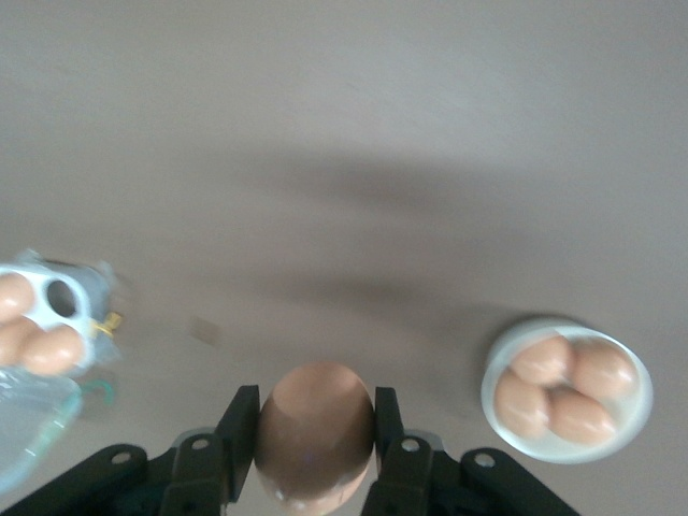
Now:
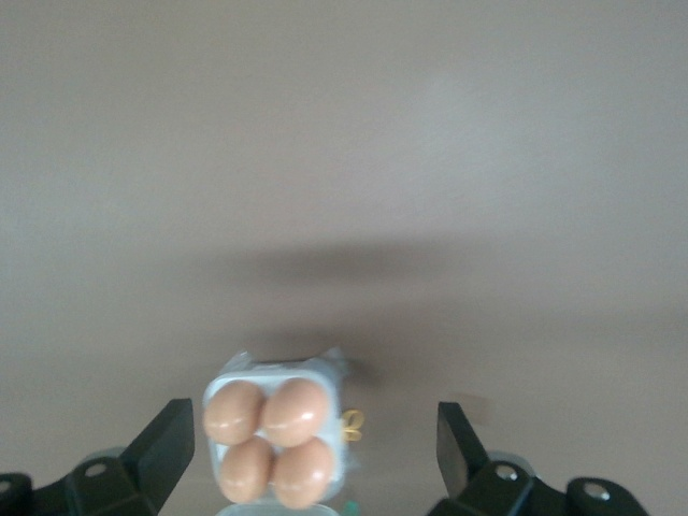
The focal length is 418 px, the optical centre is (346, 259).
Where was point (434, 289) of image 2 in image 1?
[186, 232]
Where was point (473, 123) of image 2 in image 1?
[229, 98]
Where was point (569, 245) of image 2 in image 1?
[291, 221]
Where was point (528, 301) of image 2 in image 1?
[255, 258]
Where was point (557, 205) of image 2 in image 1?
[287, 186]
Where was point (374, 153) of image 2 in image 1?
[147, 106]
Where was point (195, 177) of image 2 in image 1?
out of view
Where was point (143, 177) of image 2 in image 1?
out of view
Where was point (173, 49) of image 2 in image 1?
out of view
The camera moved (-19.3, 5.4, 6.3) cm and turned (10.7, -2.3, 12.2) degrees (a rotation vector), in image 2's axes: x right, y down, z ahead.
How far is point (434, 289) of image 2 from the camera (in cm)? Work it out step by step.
Same point in image 1: (186, 232)
Lens distortion: small
Corrected for the turn = (186, 232) rotated by (-10.7, 2.3, -12.2) degrees = (209, 342)
Disparity in x = 209 - 434 = -225 px
Pixels from centre = 209 - 346 = -137 px
Depth = (focal length × move right - pixels from centre × move ahead) / disparity = (418 × (-19.3) - (-137) × 6.3) / (-225) = (-8067.4 - (-863.1)) / (-225) = -7204.3 / (-225) = 32.0 cm
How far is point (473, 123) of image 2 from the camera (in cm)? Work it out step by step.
Same point in image 1: (229, 98)
Lens distortion: small
Corrected for the turn = (229, 98) rotated by (-10.7, 2.3, -12.2) degrees = (230, 208)
Disparity in x = 230 - 473 = -243 px
Pixels from centre = 230 - 346 = -116 px
Depth = (focal length × move right - pixels from centre × move ahead) / disparity = (418 × (-19.3) - (-116) × 6.3) / (-243) = (-8067.4 - (-730.8)) / (-243) = -7336.6 / (-243) = 30.2 cm
